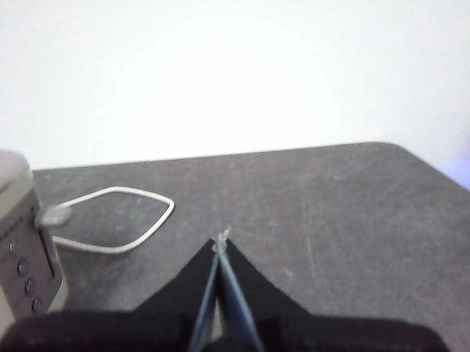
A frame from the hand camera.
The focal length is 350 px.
### Is the gripper currently to the right of the button at (29, 288), so that it must move left?
yes

### Work out how far the button at (29, 288) is from the camera's viewpoint.
around 30.0 cm

